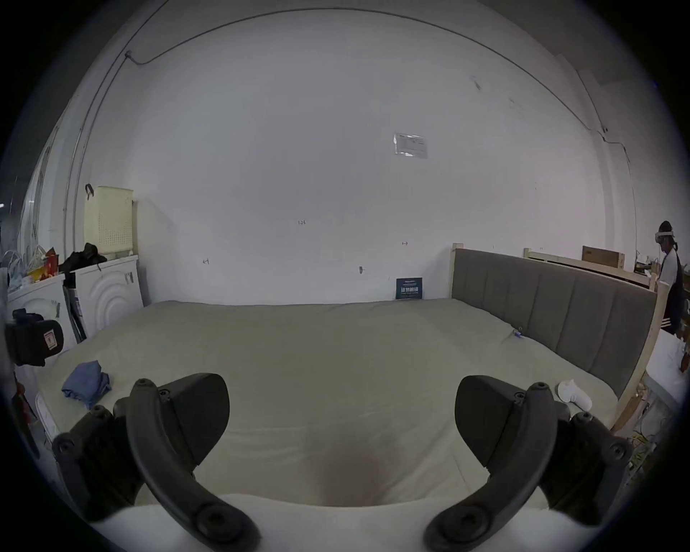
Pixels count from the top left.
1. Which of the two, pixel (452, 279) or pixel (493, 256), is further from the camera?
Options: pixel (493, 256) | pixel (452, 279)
pixel (452, 279)
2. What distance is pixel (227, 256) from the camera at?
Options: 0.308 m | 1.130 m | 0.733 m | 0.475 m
1.130 m
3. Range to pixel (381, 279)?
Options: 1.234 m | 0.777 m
1.234 m
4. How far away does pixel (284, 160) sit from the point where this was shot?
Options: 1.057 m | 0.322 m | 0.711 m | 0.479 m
1.057 m
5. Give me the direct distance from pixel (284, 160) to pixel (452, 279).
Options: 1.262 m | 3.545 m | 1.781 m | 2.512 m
1.262 m
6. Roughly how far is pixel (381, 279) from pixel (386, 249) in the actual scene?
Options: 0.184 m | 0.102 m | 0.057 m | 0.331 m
0.184 m
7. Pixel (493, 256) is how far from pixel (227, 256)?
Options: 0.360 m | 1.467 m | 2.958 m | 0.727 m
1.467 m
